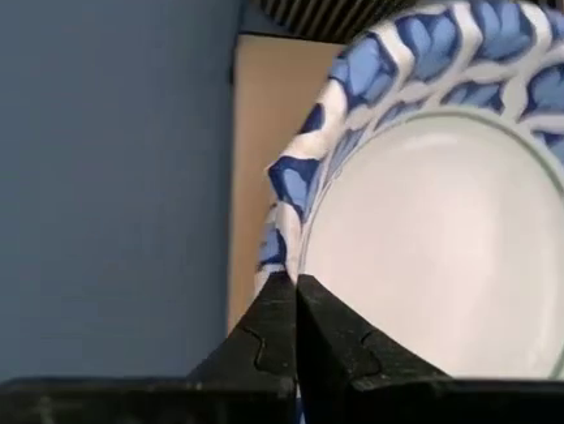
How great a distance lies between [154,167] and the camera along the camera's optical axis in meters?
0.242

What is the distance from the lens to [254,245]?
201 mm

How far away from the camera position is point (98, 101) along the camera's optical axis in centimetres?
24.1

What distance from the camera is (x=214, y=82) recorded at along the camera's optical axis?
26.1cm

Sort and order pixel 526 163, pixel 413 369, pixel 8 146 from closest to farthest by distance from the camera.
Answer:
pixel 413 369 < pixel 526 163 < pixel 8 146

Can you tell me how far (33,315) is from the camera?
212 mm

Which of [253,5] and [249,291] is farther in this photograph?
[253,5]

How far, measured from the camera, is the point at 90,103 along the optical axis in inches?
9.45

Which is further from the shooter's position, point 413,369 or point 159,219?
point 159,219

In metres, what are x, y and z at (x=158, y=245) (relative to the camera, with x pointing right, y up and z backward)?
(-0.070, -0.019, -0.234)

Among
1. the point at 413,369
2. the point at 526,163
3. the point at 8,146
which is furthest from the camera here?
the point at 8,146

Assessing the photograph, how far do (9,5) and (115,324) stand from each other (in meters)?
0.198

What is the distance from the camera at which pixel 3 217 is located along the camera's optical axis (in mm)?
217

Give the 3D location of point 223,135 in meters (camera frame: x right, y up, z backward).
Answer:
(-0.036, 0.047, -0.256)

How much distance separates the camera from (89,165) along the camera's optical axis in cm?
23.3

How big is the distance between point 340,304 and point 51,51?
0.243 meters

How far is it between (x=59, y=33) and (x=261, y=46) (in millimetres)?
127

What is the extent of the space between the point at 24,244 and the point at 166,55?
138 millimetres

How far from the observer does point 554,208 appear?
169mm

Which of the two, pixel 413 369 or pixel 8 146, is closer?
pixel 413 369

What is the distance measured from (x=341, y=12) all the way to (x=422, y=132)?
108 millimetres

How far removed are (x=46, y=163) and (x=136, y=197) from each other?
0.053 m

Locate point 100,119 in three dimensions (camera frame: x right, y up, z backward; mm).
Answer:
(-106, 54, -240)
